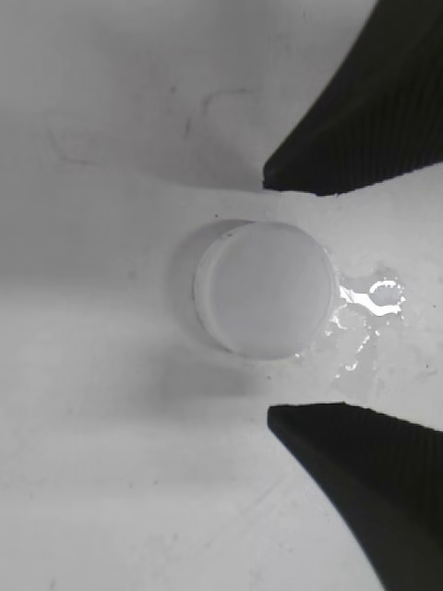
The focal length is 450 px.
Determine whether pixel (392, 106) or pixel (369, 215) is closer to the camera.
pixel (392, 106)
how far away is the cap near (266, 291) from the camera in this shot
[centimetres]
12.8
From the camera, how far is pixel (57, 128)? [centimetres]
11.8
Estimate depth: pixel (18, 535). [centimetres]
12.4
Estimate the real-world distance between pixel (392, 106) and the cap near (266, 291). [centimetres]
6.4
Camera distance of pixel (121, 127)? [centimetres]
12.2
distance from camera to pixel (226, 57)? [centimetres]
12.8
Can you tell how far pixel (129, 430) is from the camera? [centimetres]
13.1
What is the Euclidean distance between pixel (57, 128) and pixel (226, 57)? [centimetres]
5.1
